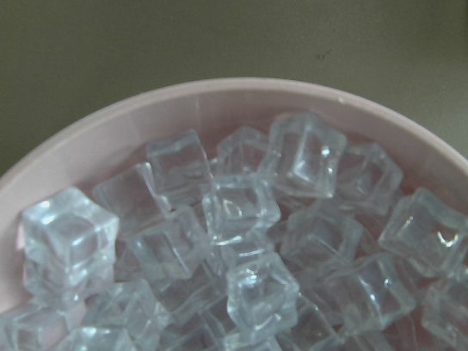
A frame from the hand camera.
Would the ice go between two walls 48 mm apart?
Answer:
Yes
